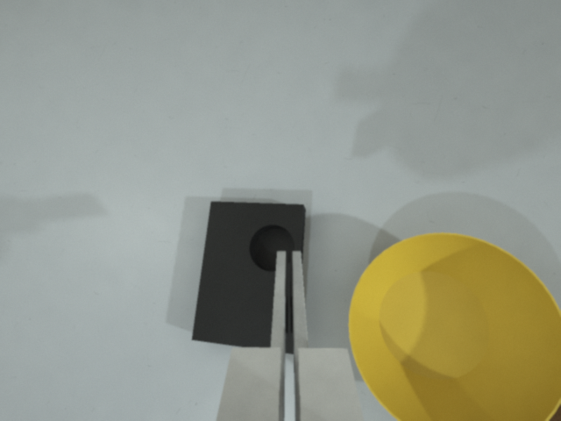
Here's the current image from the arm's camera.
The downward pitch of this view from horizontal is 73 degrees.
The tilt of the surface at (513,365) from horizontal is 54 degrees.
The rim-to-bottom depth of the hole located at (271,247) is 2 cm.
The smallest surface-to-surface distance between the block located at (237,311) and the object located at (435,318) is 5 cm.
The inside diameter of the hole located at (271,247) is 4 cm.
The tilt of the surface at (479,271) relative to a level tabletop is 54 degrees.
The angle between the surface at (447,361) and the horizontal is 0 degrees.
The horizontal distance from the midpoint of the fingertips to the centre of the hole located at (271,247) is 4 cm.
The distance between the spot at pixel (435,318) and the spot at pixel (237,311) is 17 cm.
